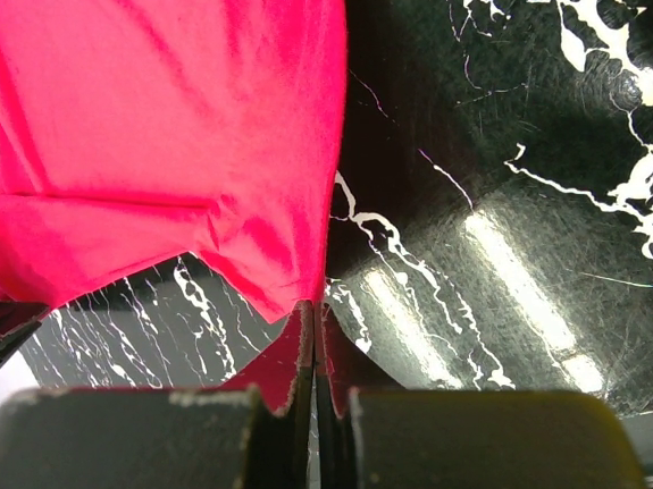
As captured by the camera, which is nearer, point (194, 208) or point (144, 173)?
point (194, 208)

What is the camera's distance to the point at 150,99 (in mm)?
308

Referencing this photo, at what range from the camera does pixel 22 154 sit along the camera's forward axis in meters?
0.438

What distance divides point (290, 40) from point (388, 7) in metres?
0.056

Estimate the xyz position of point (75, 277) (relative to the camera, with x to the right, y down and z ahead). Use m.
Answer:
(-0.253, 0.033, 0.441)

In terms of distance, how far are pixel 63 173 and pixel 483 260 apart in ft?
1.271

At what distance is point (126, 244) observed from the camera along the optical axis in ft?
1.213

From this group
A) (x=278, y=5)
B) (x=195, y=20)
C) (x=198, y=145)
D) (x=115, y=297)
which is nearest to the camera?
(x=278, y=5)

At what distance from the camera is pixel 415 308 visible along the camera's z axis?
23.7 cm

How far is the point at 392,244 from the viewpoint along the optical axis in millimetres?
234

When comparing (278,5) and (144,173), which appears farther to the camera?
(144,173)

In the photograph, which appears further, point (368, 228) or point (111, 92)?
point (111, 92)

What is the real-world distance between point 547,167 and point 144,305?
1.179ft

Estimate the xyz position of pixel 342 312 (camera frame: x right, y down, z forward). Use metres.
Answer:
(0.010, 0.041, 0.269)

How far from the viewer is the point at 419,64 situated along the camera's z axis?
0.646 feet

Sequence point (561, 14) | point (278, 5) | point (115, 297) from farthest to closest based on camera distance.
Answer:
point (115, 297) → point (278, 5) → point (561, 14)

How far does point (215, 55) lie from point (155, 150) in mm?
96

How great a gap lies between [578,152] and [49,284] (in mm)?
499

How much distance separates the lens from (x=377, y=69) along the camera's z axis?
20.9 centimetres

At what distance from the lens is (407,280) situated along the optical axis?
235 mm

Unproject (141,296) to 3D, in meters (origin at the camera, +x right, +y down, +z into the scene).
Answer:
(-0.174, 0.049, 0.412)

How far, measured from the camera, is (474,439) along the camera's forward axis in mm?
32

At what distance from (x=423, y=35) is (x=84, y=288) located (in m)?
0.403
